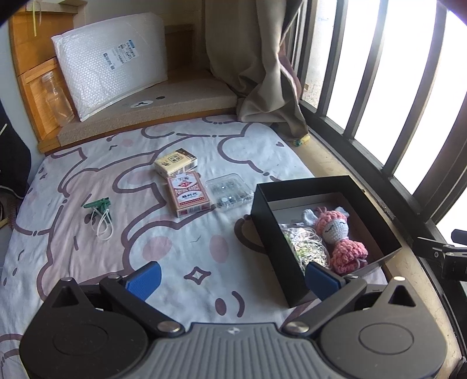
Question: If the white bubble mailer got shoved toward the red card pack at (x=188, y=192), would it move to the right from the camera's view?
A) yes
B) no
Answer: A) yes

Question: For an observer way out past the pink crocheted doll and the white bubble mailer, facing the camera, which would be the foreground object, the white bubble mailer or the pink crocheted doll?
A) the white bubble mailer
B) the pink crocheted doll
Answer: A) the white bubble mailer

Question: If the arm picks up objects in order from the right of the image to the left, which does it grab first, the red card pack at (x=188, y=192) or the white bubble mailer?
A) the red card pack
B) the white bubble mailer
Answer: A) the red card pack

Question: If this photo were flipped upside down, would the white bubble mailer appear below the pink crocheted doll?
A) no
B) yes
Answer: B) yes

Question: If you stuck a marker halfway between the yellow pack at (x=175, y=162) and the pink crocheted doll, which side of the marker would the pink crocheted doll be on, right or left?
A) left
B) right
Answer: B) right

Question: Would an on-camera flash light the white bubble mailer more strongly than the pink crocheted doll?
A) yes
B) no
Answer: B) no

